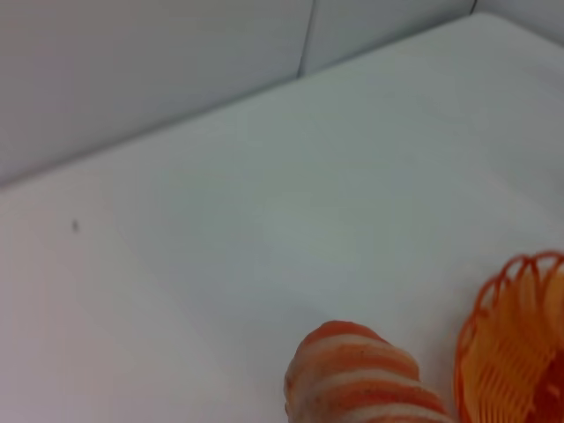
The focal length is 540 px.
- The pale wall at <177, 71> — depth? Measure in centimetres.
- 41 centimetres
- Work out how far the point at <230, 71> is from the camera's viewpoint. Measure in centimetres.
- 46 centimetres
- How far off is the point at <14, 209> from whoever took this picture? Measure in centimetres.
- 35 centimetres
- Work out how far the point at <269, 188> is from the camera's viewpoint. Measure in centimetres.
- 41 centimetres
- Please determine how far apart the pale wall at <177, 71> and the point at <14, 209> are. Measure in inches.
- 6 inches
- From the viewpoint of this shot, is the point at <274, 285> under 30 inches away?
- Yes
